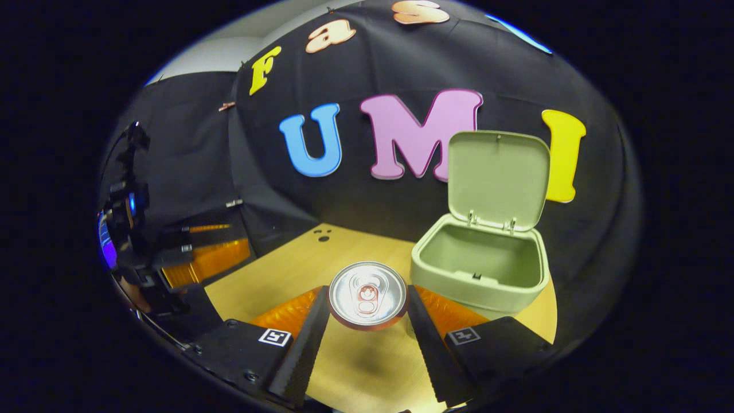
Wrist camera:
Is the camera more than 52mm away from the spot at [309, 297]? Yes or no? Yes.
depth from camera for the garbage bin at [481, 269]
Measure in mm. Roughly 366mm.
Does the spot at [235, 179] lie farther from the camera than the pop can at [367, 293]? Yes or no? Yes.
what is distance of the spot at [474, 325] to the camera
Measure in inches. 2.7in, roughly.
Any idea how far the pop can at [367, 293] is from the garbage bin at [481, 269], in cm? They're about 38.9cm apart.
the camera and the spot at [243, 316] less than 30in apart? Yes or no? Yes.
